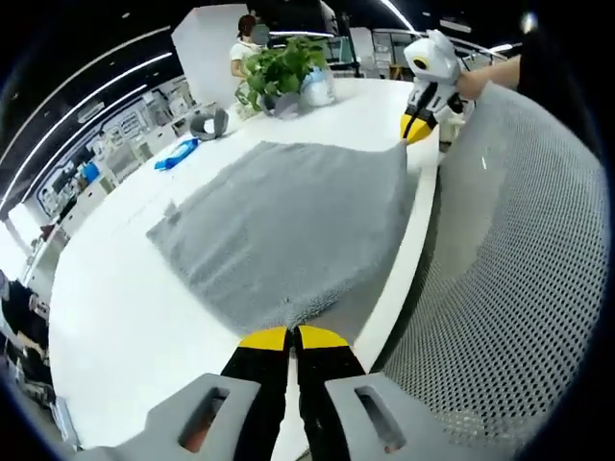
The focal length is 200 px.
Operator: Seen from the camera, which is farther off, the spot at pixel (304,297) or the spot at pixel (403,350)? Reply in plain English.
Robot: As for the spot at pixel (304,297) and the spot at pixel (403,350), the farther away is the spot at pixel (304,297).
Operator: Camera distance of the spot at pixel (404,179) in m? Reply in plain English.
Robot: The spot at pixel (404,179) sits 0.27 m from the camera.
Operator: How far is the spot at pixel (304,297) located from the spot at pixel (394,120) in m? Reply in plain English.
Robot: The distance separating the spot at pixel (304,297) and the spot at pixel (394,120) is roughly 0.54 m.
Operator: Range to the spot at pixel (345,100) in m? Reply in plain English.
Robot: The estimated depth of the spot at pixel (345,100) from the camera is 0.68 m.
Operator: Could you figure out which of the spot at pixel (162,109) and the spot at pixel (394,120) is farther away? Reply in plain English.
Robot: In terms of distance to the camera, between the spot at pixel (162,109) and the spot at pixel (394,120) the larger belongs to the spot at pixel (162,109).
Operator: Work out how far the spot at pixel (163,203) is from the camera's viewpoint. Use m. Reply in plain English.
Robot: The spot at pixel (163,203) is at a depth of 0.39 m.
